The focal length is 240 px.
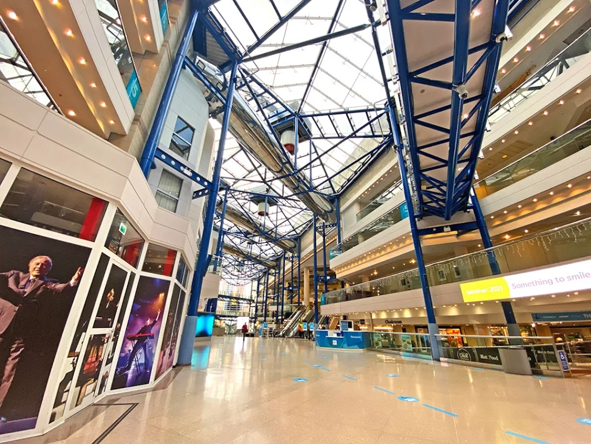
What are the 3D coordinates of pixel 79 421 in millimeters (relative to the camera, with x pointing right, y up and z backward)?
(-3109, -2860, -3430)

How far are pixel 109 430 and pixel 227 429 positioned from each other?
5.06ft

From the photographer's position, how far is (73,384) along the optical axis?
363 cm

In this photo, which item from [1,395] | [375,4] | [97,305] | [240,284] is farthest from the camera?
[240,284]

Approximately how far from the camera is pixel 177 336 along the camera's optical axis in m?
8.15

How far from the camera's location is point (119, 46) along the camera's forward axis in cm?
585

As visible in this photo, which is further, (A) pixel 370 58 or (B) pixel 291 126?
(B) pixel 291 126

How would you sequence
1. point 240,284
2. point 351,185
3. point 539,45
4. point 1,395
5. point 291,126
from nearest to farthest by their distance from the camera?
point 1,395 → point 539,45 → point 291,126 → point 351,185 → point 240,284

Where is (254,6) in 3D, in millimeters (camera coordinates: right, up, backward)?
(-1957, 10194, -11305)

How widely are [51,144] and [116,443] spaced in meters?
4.05

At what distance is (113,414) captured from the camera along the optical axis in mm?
3748

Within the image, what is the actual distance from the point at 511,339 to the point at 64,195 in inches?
565

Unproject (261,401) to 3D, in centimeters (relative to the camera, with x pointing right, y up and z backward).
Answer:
(-64, -335, -446)

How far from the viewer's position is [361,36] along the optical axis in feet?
46.1

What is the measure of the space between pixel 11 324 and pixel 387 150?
75.3 ft

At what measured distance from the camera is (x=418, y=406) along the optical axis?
13.9 feet

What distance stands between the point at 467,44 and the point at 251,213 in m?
30.3

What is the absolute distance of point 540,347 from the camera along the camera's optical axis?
296 inches

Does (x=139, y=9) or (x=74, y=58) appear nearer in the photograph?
(x=74, y=58)

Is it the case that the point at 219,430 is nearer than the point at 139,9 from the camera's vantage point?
Yes

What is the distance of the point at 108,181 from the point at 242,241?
39.0 meters

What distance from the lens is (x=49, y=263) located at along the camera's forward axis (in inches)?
134

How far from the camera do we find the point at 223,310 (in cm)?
7331
